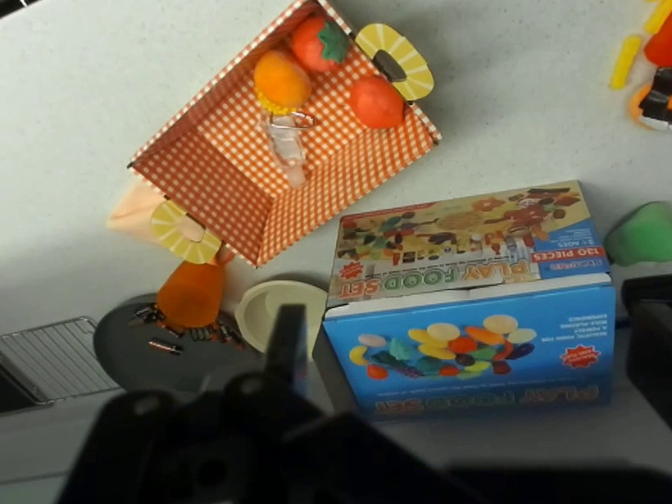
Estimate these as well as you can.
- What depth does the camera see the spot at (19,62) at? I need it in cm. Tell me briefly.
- That's 66.8 cm.
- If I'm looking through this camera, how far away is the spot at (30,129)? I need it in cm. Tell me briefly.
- Approximately 72.2 cm.
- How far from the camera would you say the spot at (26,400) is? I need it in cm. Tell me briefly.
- Estimated at 108.0 cm.
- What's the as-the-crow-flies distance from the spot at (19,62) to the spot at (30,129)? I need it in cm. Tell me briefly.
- Roughly 8.3 cm.
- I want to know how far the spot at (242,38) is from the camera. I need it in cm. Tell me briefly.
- Approximately 61.7 cm.
